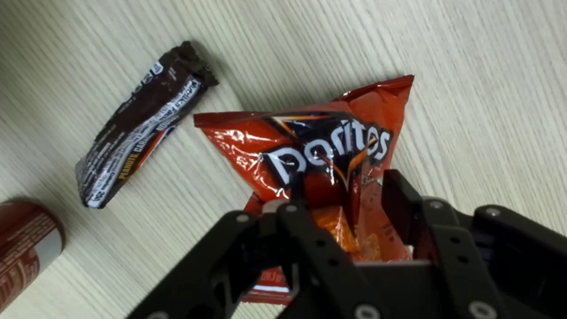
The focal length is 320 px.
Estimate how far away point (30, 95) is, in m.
0.219
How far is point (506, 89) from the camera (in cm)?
21.6
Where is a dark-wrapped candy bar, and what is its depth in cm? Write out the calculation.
Pixel: (141, 127)
Edge pixels: (78, 190), (200, 58)
Size in pixels = √((200 - 78)² + (190 - 58)²) = 180 px
Physical size ≈ 11.6 cm
Distance from the camera = focal length × physical size / size in pixels = 320 × 11.6 / 180 = 20.6 cm
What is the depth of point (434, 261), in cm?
9.3
